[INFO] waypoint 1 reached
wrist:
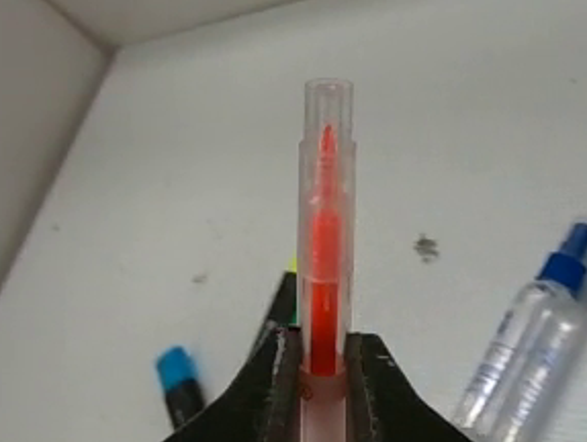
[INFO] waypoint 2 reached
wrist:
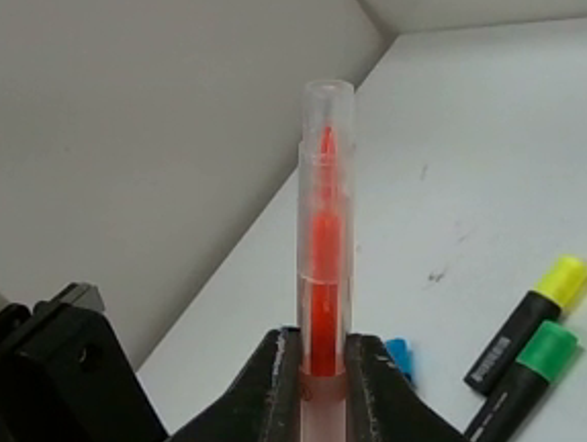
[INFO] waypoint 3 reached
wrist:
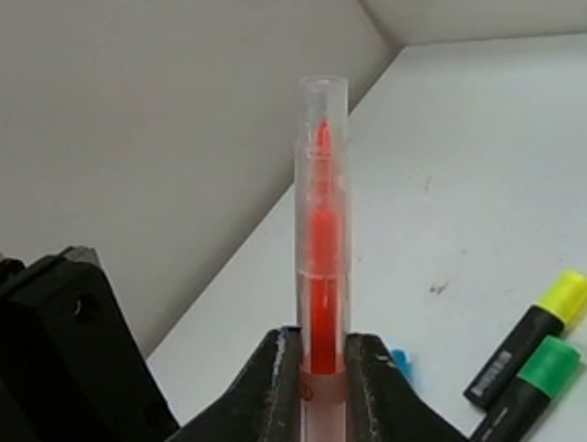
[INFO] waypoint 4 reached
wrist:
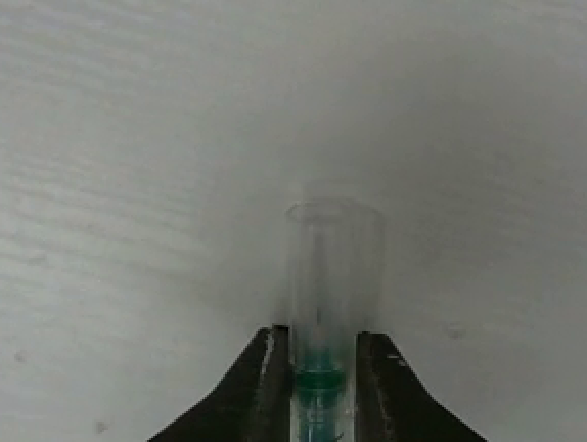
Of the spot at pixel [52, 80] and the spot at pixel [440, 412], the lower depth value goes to the spot at pixel [440, 412].
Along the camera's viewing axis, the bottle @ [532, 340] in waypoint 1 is forty centimetres out.
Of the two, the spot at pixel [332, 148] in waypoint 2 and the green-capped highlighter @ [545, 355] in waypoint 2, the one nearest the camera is the spot at pixel [332, 148] in waypoint 2.
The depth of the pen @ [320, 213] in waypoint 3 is thirteen centimetres.
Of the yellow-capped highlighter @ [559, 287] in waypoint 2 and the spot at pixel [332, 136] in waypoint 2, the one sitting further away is the yellow-capped highlighter @ [559, 287] in waypoint 2.
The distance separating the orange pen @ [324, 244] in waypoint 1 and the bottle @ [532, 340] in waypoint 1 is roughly twenty-nine centimetres.
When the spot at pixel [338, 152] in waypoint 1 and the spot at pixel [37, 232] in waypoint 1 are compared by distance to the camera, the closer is the spot at pixel [338, 152] in waypoint 1.
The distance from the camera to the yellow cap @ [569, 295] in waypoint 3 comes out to forty-nine centimetres.
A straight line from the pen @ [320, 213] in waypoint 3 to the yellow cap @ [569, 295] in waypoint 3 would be forty centimetres long.
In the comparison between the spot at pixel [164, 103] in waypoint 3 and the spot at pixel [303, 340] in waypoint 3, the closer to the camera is the spot at pixel [303, 340] in waypoint 3.
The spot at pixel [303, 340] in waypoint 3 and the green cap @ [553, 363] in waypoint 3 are thirty-six centimetres apart.
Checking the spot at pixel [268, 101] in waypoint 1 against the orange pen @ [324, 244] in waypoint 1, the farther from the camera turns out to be the spot at pixel [268, 101] in waypoint 1.
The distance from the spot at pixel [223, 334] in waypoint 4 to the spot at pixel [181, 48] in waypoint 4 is five centimetres.
